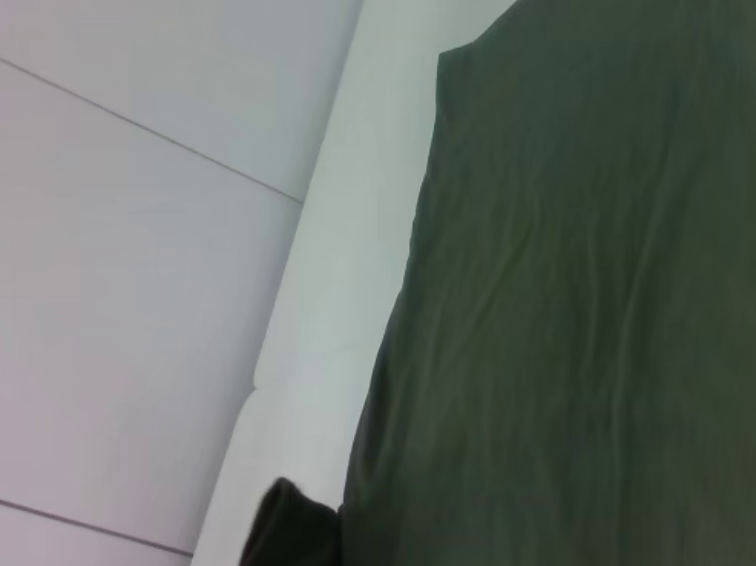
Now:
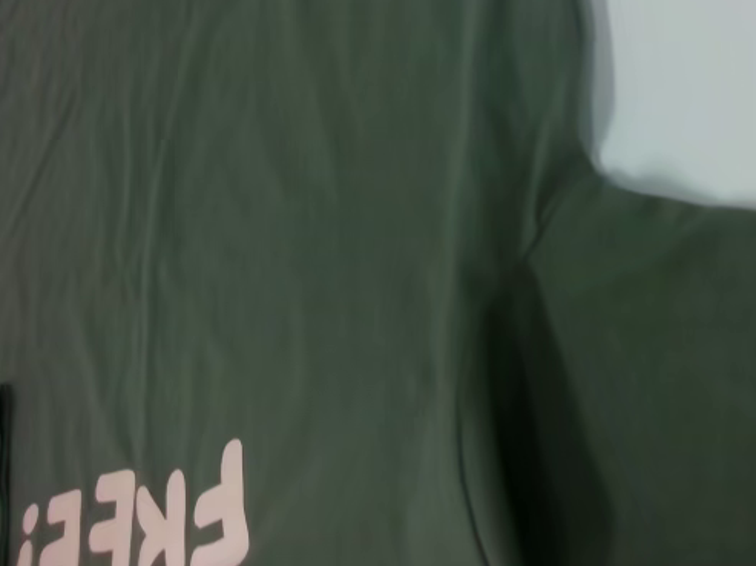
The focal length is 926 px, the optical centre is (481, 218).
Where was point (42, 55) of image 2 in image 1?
[498, 184]
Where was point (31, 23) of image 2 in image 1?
[487, 153]
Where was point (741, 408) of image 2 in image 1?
out of view
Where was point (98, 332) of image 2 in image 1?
[563, 462]
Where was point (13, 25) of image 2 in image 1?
[467, 152]
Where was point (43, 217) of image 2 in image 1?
[500, 336]
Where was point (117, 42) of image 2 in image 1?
[580, 178]
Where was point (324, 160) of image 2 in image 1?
out of view
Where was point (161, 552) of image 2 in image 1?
out of view
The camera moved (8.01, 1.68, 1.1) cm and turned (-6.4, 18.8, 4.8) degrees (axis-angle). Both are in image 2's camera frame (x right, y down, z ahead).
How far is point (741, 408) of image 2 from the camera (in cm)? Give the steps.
Match in image 1: out of view, so can't triangulate
Depth ≈ 23.5 cm
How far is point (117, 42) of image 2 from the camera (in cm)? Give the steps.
Match in image 1: (580, 178)
Lens distortion: small
Without the rotation = (580, 178) rotated by (6.4, -18.8, -4.8) degrees = (263, 75)
Shift in x = 263 - 117 = 146 px
Pixels from centre = 263 - 481 = -218 px
Depth = (focal length × move right - pixels from centre × move ahead) / shift = (926 × 8.01 - (-218) × 1.1) / 146 = (7417.26 - (-239.8)) / 146 = 7657.06 / 146 = 52.4 cm
